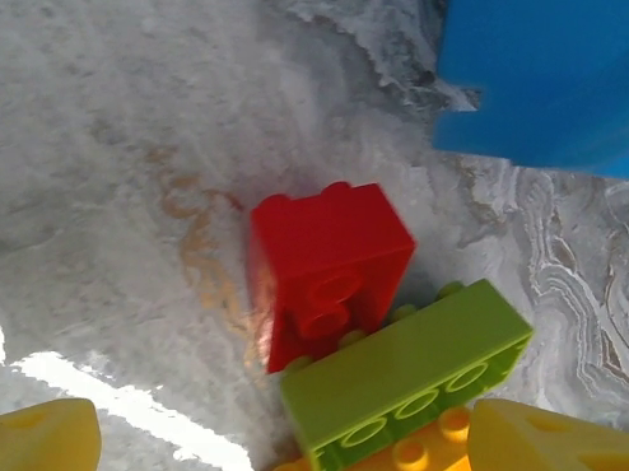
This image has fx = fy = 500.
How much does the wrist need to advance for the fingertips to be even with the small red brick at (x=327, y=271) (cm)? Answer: 2.4 centimeters
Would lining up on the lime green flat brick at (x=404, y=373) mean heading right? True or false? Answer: true
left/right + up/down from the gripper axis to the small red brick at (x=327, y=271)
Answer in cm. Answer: 0.9 centimeters right / 2.0 centimeters up
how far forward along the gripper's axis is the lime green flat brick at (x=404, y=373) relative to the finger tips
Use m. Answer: 0.028 meters
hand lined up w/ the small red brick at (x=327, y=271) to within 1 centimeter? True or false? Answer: false
